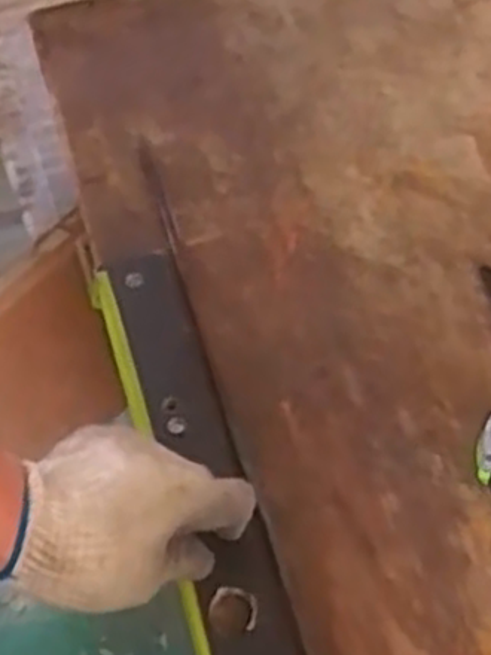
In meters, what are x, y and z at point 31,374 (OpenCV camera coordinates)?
(-0.230, 0.051, 1.122)

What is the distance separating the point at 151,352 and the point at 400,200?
0.731 feet

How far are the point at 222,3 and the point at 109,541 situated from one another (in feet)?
1.742

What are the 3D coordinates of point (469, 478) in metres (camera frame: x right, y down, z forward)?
(0.145, 0.098, 0.659)

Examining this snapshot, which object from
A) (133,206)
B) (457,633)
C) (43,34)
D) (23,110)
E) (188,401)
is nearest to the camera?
(457,633)

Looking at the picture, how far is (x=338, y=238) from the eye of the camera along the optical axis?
2.494ft

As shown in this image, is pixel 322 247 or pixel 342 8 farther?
pixel 342 8

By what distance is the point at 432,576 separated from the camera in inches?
24.85

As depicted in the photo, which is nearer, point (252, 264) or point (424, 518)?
point (424, 518)

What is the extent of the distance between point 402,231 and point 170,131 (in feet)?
0.680

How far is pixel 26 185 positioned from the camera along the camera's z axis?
1140 millimetres

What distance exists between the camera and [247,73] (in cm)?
84.9

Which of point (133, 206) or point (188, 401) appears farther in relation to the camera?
point (133, 206)

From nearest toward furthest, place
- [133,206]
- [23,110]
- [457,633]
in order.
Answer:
[457,633] → [133,206] → [23,110]

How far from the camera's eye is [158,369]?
0.707 m

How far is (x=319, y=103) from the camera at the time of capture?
83.9 cm

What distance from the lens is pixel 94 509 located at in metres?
0.552

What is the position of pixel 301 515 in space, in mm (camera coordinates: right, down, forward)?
(36, 121, 656)

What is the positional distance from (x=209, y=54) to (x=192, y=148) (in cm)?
9.7

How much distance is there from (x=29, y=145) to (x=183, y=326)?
42.1 centimetres

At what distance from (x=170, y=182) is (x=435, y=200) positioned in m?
0.201

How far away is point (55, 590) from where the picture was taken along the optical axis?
1.787 ft

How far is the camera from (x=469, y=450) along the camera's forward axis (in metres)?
0.667
